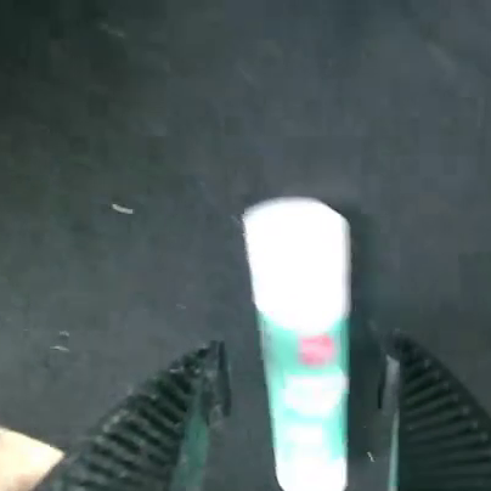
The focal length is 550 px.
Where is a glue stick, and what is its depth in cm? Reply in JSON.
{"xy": [298, 246], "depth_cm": 12.3}
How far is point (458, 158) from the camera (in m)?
0.126
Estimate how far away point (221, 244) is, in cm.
14.1
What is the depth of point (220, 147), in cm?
12.9
